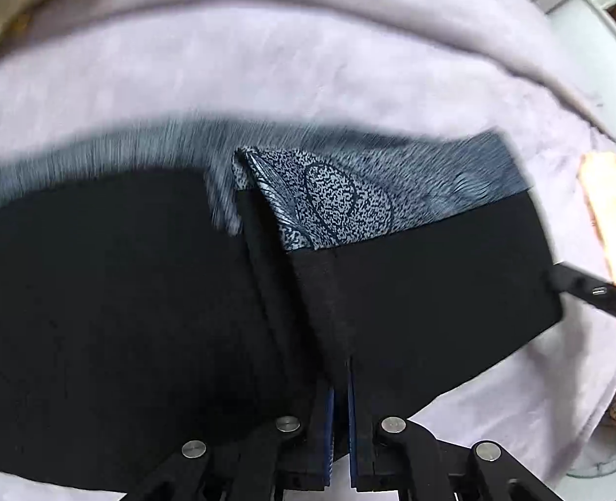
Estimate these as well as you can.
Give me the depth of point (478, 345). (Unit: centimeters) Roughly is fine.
15 cm

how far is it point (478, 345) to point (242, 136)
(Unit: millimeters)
177 mm

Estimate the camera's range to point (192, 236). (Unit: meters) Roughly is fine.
0.13 m

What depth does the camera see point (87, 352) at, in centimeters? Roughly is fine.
10 cm

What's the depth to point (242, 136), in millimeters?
147 mm

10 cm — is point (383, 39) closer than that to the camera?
no

